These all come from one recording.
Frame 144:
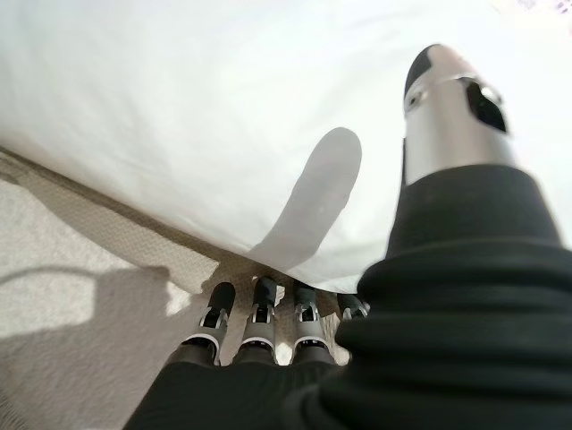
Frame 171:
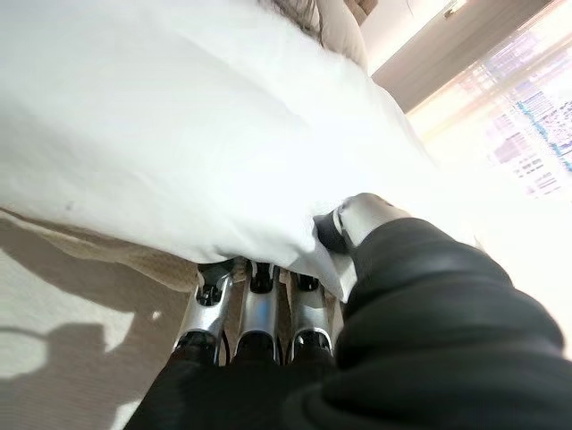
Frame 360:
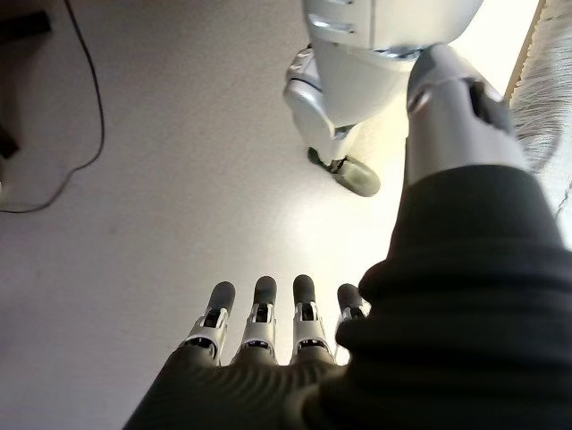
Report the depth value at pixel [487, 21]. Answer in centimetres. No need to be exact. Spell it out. Fifty centimetres.
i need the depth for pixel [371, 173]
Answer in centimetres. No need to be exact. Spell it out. Fifty-five centimetres.
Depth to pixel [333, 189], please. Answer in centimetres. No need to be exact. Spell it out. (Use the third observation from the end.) Eleven centimetres.
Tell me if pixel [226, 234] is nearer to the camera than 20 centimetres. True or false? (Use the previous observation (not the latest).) True.
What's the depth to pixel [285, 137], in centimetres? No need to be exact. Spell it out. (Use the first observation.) Eleven centimetres.
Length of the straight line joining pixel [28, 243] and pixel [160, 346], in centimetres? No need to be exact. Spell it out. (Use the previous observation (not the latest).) Ten centimetres.
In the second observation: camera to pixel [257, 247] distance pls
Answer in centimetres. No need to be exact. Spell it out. Nine centimetres.
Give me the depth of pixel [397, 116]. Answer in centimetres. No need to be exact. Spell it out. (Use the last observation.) Fifty-four centimetres.
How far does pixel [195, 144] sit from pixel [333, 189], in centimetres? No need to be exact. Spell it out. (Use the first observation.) Six centimetres.
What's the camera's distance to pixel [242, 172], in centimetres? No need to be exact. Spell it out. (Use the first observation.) Eleven centimetres.
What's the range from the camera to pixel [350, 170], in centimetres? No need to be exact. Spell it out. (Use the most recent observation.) Fifty-six centimetres.
